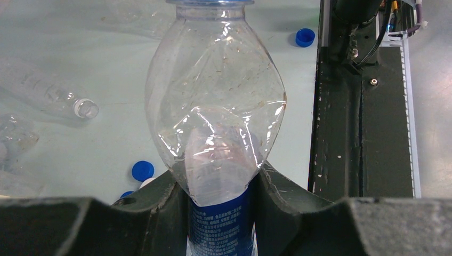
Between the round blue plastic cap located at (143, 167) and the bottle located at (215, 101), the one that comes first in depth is the bottle.
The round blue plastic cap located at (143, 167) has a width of 0.03 m.
